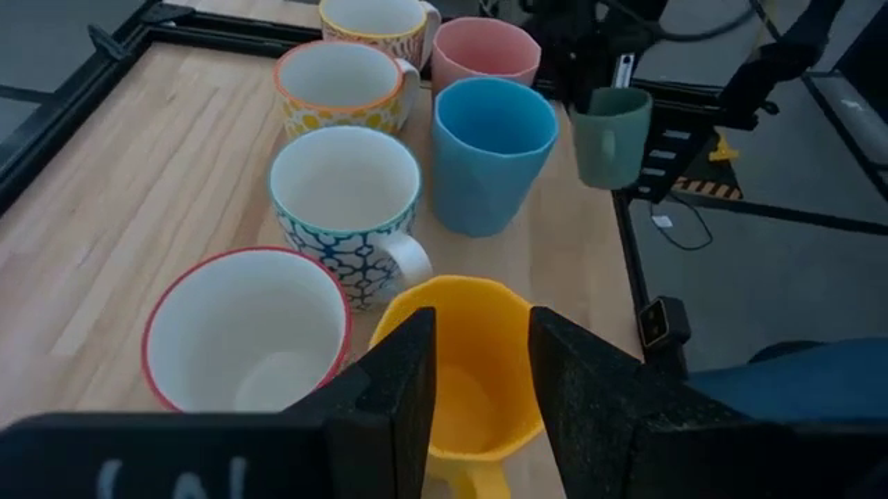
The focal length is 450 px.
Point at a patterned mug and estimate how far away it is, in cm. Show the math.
Pixel: (343, 175)
Endpoints: (287, 238), (420, 193)
Apparent size = √((420 − 287)² + (238 − 193)²) = 140 px
Physical size ≈ 7.6 cm
Depth = focal length × physical size ÷ apparent size = 450 × 7.6 ÷ 140 = 24.4 cm
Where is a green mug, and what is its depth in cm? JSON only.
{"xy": [605, 126], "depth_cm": 49.8}
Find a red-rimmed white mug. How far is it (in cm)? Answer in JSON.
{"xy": [264, 283], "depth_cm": 22.5}
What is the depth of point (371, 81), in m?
0.33
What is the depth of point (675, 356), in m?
0.47
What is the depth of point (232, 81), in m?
0.69
